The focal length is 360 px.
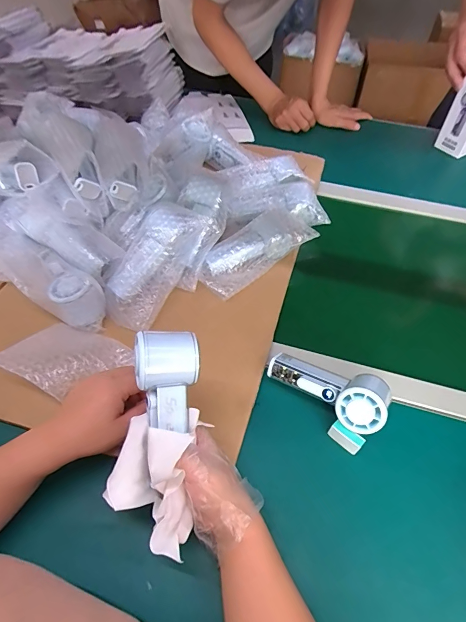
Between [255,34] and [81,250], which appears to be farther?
[255,34]

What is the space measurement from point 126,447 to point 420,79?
6.512ft

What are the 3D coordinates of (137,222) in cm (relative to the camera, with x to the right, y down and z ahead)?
(-14.8, -13.5, 57.6)

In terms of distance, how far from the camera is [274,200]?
66.1 cm

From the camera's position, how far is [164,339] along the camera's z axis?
0.36 m

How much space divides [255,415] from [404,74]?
6.059 ft

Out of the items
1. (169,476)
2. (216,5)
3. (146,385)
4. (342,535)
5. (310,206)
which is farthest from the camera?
(216,5)

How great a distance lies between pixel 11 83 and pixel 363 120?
789 millimetres

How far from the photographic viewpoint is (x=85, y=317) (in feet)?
1.71

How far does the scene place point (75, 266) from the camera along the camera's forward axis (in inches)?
20.87

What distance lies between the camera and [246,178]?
69.6 centimetres

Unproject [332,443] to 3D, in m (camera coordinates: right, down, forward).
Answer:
(0.125, 0.168, 0.441)

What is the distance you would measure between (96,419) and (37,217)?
0.35 meters

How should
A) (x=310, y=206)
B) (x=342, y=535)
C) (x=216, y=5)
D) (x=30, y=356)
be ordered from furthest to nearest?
(x=216, y=5), (x=310, y=206), (x=30, y=356), (x=342, y=535)

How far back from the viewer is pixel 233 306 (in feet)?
1.85

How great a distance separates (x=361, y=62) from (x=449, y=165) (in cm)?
113.2

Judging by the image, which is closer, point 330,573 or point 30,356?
point 330,573

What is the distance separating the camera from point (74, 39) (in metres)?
0.82

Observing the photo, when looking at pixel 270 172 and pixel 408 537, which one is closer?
pixel 408 537

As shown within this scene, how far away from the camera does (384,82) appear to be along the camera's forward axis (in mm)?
1720

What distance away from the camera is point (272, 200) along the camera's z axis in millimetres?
662

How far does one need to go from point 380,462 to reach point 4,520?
0.43 meters

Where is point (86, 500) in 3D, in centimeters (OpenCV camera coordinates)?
(-16.4, 21.3, 39.3)
